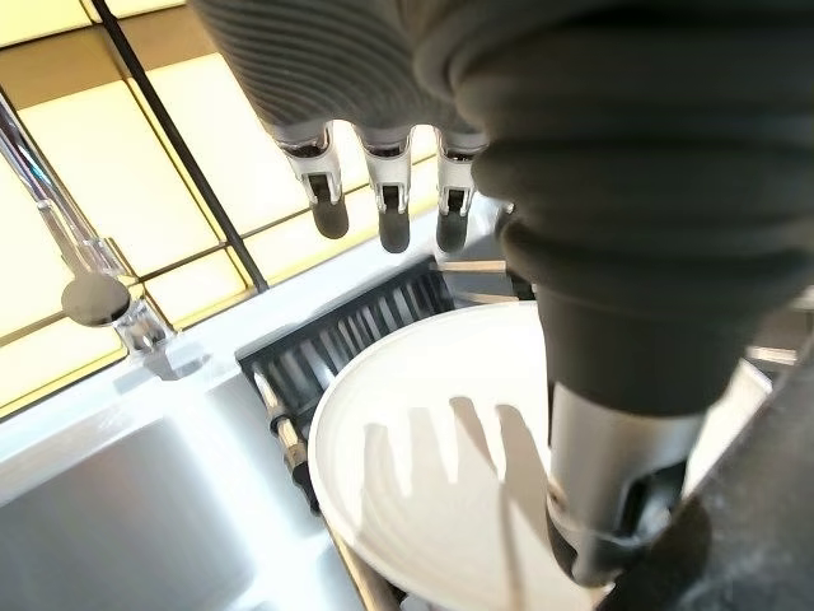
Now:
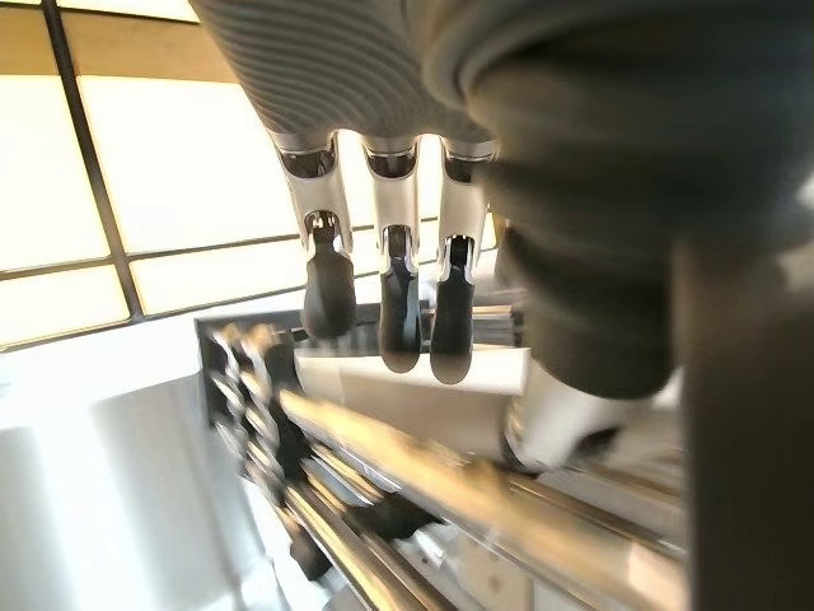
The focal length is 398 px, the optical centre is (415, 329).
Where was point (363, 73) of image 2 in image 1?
on the gripper
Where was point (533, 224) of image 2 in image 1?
on the gripper
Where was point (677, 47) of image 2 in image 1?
on the gripper
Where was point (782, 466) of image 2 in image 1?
on the gripper
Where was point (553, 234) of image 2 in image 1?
on the gripper
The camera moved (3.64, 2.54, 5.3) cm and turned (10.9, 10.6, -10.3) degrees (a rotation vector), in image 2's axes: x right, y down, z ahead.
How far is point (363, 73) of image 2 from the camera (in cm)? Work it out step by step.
Match in image 1: it moves with the camera, so can't triangulate
Estimated depth: about 8.0 cm
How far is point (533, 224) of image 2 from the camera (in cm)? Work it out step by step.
Match in image 1: it moves with the camera, so can't triangulate
Estimated depth: about 6.5 cm
